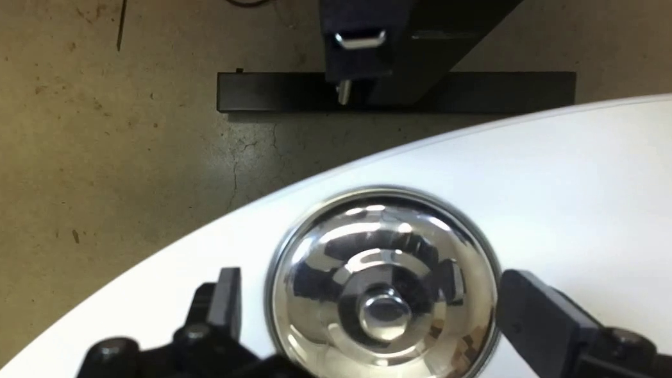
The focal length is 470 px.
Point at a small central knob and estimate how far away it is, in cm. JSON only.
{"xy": [385, 313], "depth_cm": 18.0}
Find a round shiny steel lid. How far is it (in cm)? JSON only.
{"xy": [383, 281], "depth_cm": 17.9}
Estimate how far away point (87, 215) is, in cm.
98.4
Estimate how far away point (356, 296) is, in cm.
18.1
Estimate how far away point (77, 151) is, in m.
0.972
